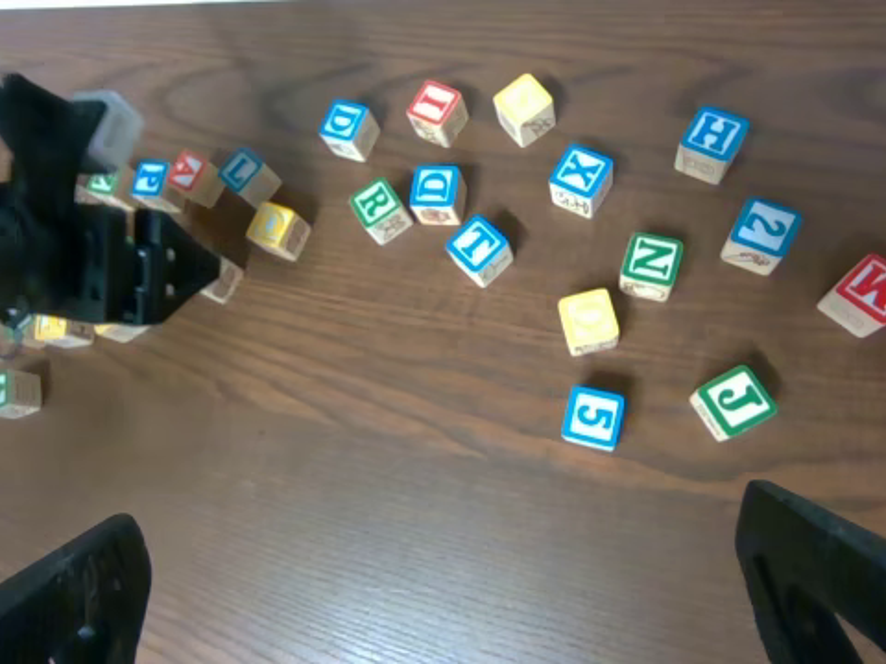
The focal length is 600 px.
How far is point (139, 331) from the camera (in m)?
0.474
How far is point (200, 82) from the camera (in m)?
0.530
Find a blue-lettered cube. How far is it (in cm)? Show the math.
Position in the image: (717, 130)
Edge pixels: (687, 133), (734, 156)
Size in pixels = √((734 − 687)² + (156 − 133)²) = 52 px
Physical size ≈ 3.1 cm
Distance from the camera = focal length × physical size ÷ size in pixels = 600 × 3.1 ÷ 52 = 35.8 cm
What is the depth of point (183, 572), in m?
0.415
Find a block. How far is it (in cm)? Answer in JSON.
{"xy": [877, 288], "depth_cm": 31.7}
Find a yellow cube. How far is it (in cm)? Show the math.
Position in the image: (586, 307)
Edge pixels: (582, 294), (597, 351)
Size in pixels = √((597 − 582)² + (351 − 294)²) = 59 px
Physical size ≈ 3.5 cm
Distance from the camera = focal length × physical size ÷ size in pixels = 600 × 3.5 ÷ 59 = 35.6 cm
